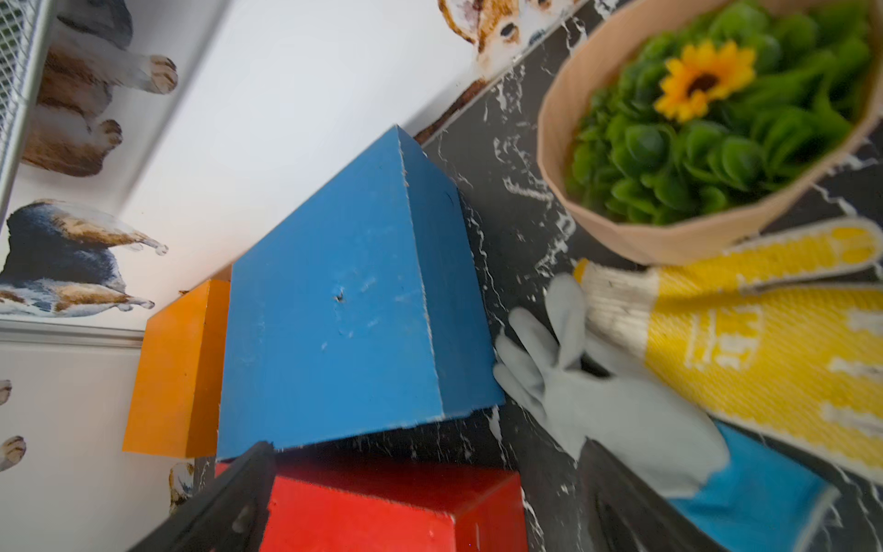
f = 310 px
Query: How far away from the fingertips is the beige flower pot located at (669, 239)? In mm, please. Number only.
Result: 151
